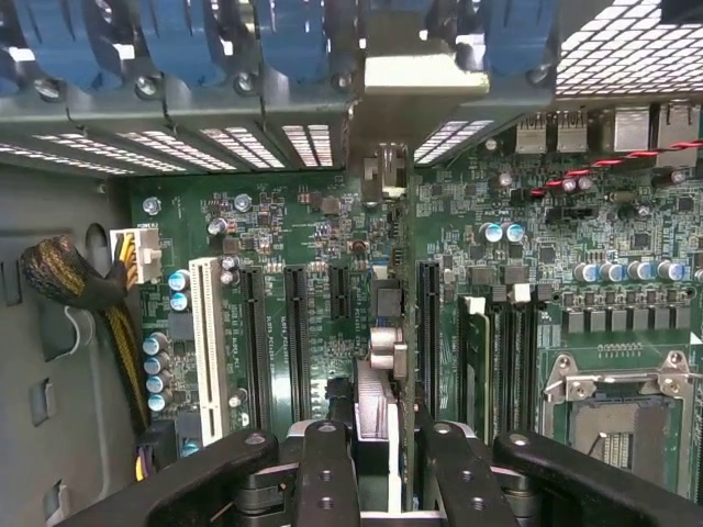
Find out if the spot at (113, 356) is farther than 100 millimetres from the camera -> yes
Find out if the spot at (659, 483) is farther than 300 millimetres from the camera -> no
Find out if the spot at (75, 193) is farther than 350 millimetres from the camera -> no
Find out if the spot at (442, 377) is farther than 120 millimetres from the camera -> yes
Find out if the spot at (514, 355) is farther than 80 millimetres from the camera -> yes
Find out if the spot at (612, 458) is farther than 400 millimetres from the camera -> no
